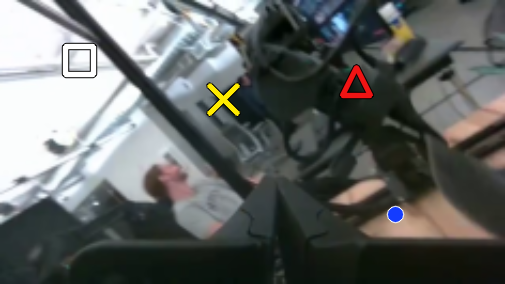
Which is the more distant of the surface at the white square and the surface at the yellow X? The more distant is the surface at the yellow X.
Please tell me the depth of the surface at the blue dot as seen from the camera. Approximately 0.637 m.
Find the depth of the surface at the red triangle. I'd estimate 0.283 m.
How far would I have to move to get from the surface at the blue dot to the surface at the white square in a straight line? About 3.713 m.
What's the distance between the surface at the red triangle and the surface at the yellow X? Best guess: 4.544 m.
